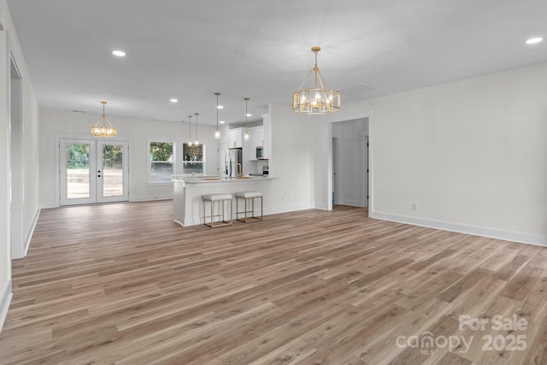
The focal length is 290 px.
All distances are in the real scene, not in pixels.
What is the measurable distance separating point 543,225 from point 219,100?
21.3 feet

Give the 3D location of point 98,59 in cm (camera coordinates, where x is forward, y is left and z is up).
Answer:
(427, 255, 180)

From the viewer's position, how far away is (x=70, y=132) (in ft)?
28.5

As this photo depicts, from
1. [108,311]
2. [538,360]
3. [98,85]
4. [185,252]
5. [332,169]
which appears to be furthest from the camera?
[332,169]

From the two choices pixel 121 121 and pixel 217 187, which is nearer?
pixel 217 187

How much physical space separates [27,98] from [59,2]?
3.03 meters

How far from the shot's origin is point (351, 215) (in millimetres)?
7051

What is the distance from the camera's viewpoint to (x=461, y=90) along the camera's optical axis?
17.3 feet

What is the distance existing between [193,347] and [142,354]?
0.32 m

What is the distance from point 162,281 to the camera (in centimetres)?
312

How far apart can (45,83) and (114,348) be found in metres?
5.75

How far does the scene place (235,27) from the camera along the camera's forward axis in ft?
10.8

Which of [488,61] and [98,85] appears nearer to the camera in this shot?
[488,61]

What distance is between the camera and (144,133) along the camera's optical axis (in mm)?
9914

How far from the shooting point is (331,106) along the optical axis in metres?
3.71

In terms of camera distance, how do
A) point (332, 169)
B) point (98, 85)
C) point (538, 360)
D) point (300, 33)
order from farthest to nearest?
1. point (332, 169)
2. point (98, 85)
3. point (300, 33)
4. point (538, 360)

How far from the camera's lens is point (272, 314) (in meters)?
2.43

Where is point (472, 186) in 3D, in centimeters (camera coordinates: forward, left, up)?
(521, -354, -8)

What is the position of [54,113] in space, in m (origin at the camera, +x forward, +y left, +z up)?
(8.44, 6.32, 1.99)

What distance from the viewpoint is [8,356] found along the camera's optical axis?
1.88 meters

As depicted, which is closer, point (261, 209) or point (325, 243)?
point (325, 243)

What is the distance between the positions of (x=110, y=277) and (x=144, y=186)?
7.29 metres

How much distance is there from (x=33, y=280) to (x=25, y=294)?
39 centimetres
